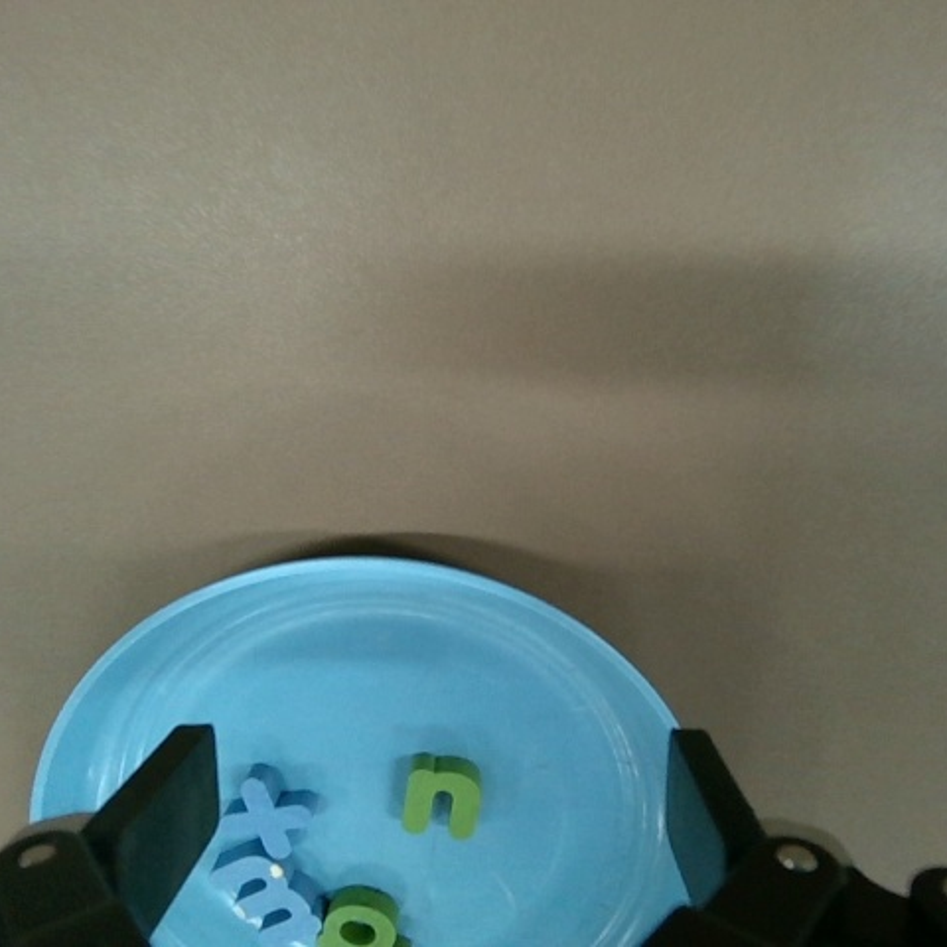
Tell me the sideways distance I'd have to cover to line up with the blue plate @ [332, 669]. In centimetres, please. Left 3.7cm.
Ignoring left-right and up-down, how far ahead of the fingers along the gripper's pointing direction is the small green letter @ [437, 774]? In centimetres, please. 6.4cm.
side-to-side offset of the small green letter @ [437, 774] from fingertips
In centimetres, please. Left 0.6cm.
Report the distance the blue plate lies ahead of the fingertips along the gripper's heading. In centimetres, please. 6.7cm.
